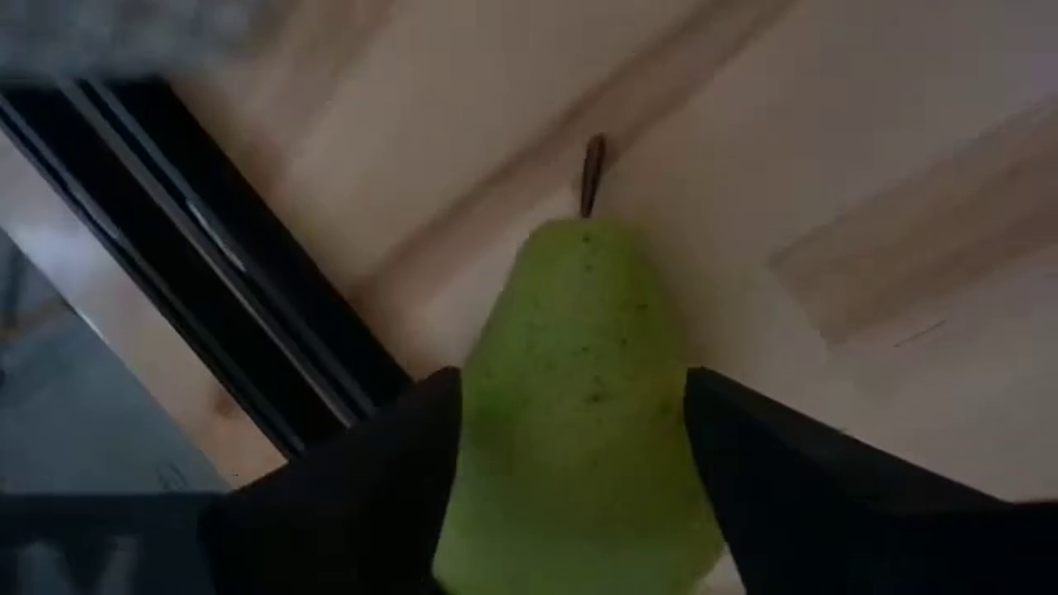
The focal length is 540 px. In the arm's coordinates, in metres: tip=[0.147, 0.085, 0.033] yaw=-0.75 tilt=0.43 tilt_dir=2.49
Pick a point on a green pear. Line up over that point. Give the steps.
Green pear: pixel (577, 397)
Spot straight below the gripper: (581, 395)
Error right in the picture ≈ -0.001 m
Error up in the picture ≈ -0.001 m
Picture right, in the arm's axes = (cos(yaw), sin(yaw)) = (cos(-0.75), sin(-0.75)) = (0.732, -0.682)
Picture up, in the arm's axes = (-sin(yaw), cos(yaw)) = (0.682, 0.732)
Move = error right × picture right + error up × picture up = -0.001 × (0.732, -0.682) + (-0.001) × (0.682, 0.732) = (-0.001, 0.000) m
Goal = tip + move = (0.147, 0.085) + (-0.001, 0.000) = (0.146, 0.085) m
Length of the move = √((-0.001)² + 0.000²) = 0.001 m
Lined up to begin with (within 0.02 m)? 0.001 < 0.02, so yes
